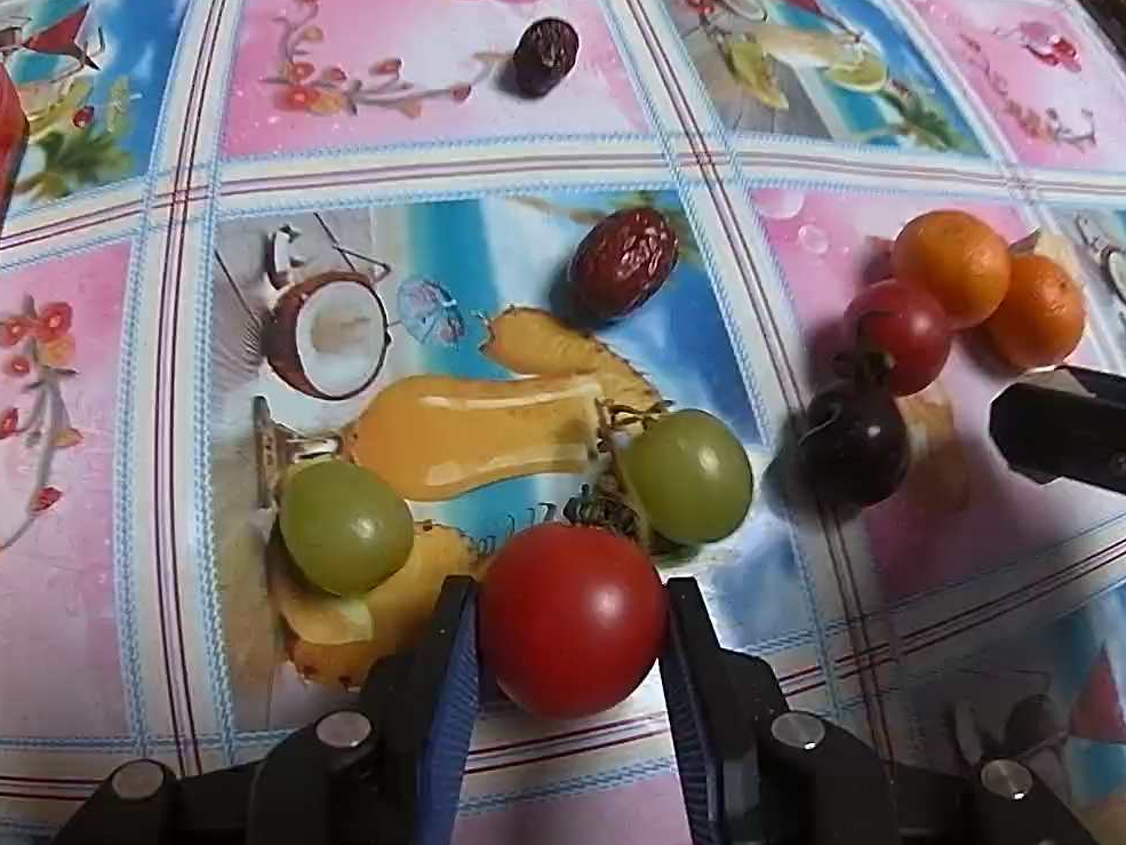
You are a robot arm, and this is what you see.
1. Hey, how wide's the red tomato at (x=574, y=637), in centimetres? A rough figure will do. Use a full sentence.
The red tomato at (x=574, y=637) is approximately 3 cm in width.
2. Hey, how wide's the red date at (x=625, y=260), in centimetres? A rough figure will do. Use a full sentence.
The red date at (x=625, y=260) is approximately 2 cm in width.
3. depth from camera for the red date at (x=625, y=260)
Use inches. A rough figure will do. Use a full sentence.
The camera is separated from the red date at (x=625, y=260) by 6 in.
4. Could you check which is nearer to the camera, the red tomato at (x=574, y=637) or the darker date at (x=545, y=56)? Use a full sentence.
Between the darker date at (x=545, y=56) and the red tomato at (x=574, y=637), the nearer to the camera turns out to be the red tomato.
